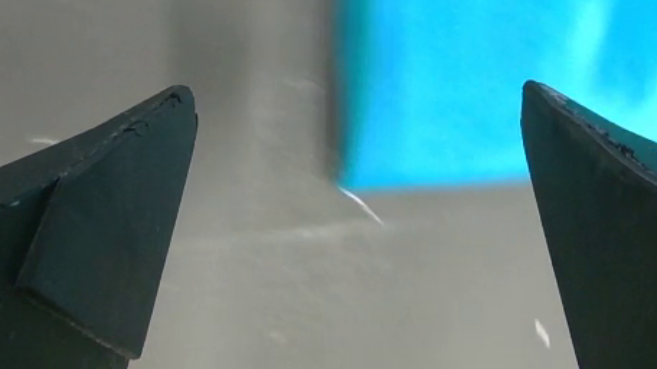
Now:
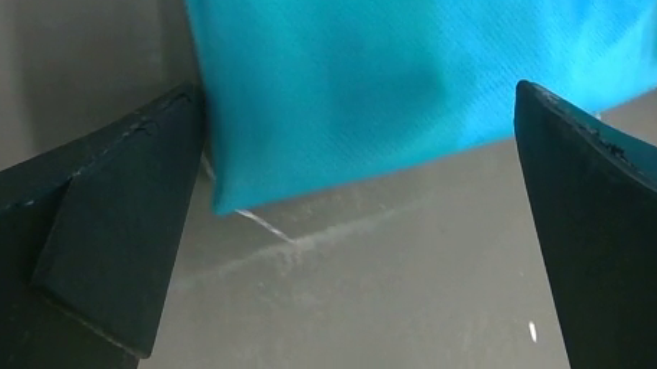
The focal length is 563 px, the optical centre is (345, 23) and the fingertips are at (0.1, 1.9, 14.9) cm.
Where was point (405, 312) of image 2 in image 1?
[449, 294]
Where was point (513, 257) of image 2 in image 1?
[535, 272]
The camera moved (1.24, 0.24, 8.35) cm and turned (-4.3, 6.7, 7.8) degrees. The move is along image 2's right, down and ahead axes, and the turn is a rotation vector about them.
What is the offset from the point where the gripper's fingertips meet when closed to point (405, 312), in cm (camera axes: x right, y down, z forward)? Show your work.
Same point in image 1: (449, 294)
Lens distortion: small
Corrected for the turn = (449, 294) rotated by (4.3, -6.7, -7.8) degrees = (411, 228)
Parallax in y = 228 - 312 = -84 px
Pixels from centre = 228 - 23 = 205 px
Depth = (focal length * move down - pixels from centre * move ahead) / parallax = (563 * 0.24 - 205 * 8.35) / (-84) = (135.12 - 1711.75) / (-84) = -1576.63 / (-84) = 18.8 cm
Right of the camera = (x - centre x) * depth / focal length = (405 - 345) * 18.8 / 563 = 2.0 cm
Down from the camera = (y - centre y) * depth / focal length = (312 - 23) * 18.8 / 563 = 9.7 cm
Offset = (right, down, depth) - fingertips = (2.0, 9.7, 18.8) - (0.1, 1.9, 14.9) = (1.9, 7.8, 3.9) cm
Between the fingers? no
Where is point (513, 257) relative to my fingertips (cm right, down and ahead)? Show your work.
Same point in image 1: (535, 272)
Lens distortion: small
Corrected for the turn = (535, 272) rotated by (4.3, -6.7, -7.8) degrees = (487, 194)
Parallax in y = 194 - 257 = -63 px
Pixels from centre = 194 - 23 = 171 px
Depth = (focal length * move down - pixels from centre * move ahead) / parallax = (563 * 0.24 - 171 * 8.35) / (-63) = (135.12 - 1427.85) / (-63) = -1292.73 / (-63) = 20.5 cm
Right of the camera = (x - centre x) * depth / focal length = (513 - 345) * 20.5 / 563 = 6.1 cm
Down from the camera = (y - centre y) * depth / focal length = (257 - 23) * 20.5 / 563 = 8.5 cm
Offset = (right, down, depth) - fingertips = (6.1, 8.5, 20.5) - (0.1, 1.9, 14.9) = (6.0, 6.6, 5.6) cm
Between the fingers? no
